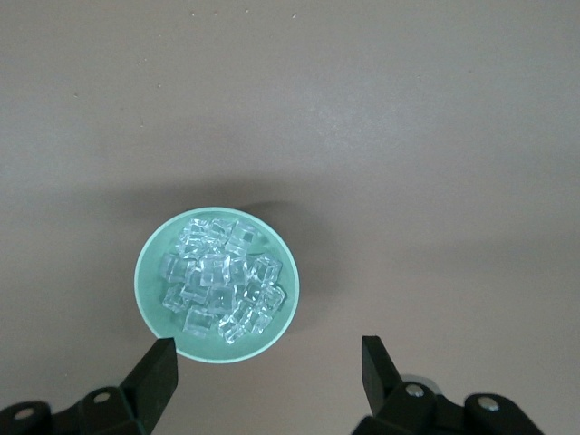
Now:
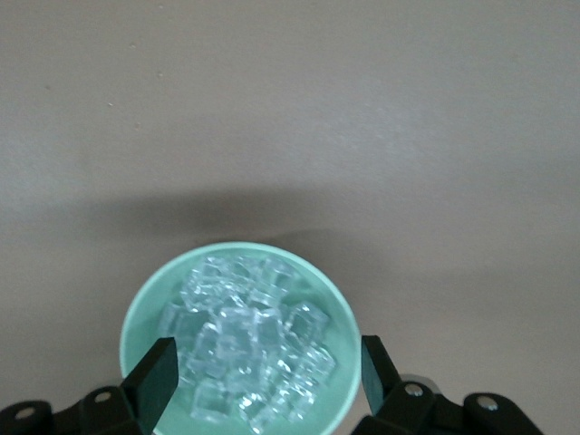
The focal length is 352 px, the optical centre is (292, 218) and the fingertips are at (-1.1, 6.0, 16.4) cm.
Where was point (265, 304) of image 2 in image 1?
[237, 254]
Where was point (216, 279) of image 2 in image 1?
[200, 234]
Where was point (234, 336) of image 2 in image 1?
[213, 273]
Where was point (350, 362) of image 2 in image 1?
[293, 293]
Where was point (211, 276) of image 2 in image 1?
[197, 232]
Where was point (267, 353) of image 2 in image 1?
[237, 288]
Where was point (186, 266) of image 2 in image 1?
[178, 225]
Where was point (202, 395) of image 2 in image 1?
[191, 317]
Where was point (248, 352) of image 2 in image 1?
[222, 285]
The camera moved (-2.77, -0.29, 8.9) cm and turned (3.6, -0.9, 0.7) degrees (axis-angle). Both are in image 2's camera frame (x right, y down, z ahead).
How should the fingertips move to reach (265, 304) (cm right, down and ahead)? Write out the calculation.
Same point in image 1: (237, 254)
Lens distortion: small
With the camera's turn undone = (237, 254) rotated by (-3.6, 0.9, -0.7) degrees = (243, 277)
Shift in y = 277 - 304 = -27 px
Pixels from centre = 277 - 218 = 59 px
Depth = (focal length * move down - pixels from centre * move ahead) / shift = (352 * (-0.29) - 59 * 8.9) / (-27) = (-102.08 - 525.1) / (-27) = -627.18 / (-27) = 23.2 cm
Right of the camera = (x - centre x) * depth / focal length = (265 - 292) * 23.2 / 352 = -1.8 cm
Down from the camera = (y - centre y) * depth / focal length = (304 - 218) * 23.2 / 352 = 5.7 cm
Offset = (right, down, depth) - fingertips = (-1.8, 5.7, 23.2) - (-1.1, 6.0, 16.4) = (-0.7, -0.3, 6.8) cm
If I closed now, would that point be between the fingertips? no
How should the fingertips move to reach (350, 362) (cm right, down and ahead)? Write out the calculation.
Same point in image 1: (293, 293)
Lens distortion: small
With the camera's turn undone = (293, 293) rotated by (-3.6, 0.9, -0.7) degrees = (300, 316)
Shift in x = 300 - 350 = -50 px
Pixels from centre = 300 - 292 = 8 px
Depth = (focal length * move right - pixels from centre * move ahead) / shift = (352 * (-2.77) - 8 * 8.9) / (-50) = (-975.04 - 71.2) / (-50) = -1046.24 / (-50) = 20.9 cm
Right of the camera = (x - centre x) * depth / focal length = (350 - 292) * 20.9 / 352 = 3.4 cm
Down from the camera = (y - centre y) * depth / focal length = (362 - 218) * 20.9 / 352 = 8.5 cm
Offset = (right, down, depth) - fingertips = (3.4, 8.5, 20.9) - (-1.1, 6.0, 16.4) = (4.5, 2.5, 4.5) cm
If I closed now, would that point be between the fingertips? no
